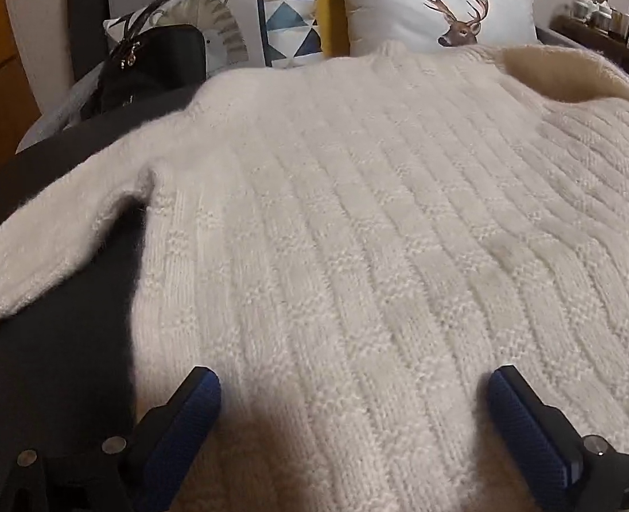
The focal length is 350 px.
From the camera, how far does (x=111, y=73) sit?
614mm

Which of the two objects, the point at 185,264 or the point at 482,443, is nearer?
the point at 482,443

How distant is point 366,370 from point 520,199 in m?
0.12

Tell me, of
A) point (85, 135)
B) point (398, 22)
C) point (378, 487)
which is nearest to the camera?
point (378, 487)

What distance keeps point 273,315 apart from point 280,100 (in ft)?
0.61

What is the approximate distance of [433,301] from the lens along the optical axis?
4.64 inches

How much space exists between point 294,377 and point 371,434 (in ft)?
0.10

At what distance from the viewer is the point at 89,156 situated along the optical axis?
289 millimetres

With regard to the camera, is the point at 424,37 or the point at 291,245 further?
the point at 424,37

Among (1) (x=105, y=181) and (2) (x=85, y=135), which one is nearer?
(1) (x=105, y=181)

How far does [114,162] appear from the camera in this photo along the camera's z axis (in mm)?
221

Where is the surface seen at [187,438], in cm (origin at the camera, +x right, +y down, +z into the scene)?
(-3.7, 5.0, 8.5)

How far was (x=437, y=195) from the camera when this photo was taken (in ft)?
0.53

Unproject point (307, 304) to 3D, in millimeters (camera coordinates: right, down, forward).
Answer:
(-3, 17, 125)

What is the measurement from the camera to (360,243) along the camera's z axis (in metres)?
0.14

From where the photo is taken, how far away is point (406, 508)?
78mm

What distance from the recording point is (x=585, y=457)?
0.172 ft

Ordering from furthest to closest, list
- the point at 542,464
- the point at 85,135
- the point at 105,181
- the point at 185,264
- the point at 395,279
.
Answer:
1. the point at 85,135
2. the point at 105,181
3. the point at 185,264
4. the point at 395,279
5. the point at 542,464

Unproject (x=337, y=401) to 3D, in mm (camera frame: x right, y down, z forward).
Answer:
(6, 44, 100)

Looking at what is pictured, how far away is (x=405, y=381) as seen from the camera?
101 millimetres

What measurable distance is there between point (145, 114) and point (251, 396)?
339 mm

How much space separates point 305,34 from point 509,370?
771mm

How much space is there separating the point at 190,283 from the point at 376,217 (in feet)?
0.28
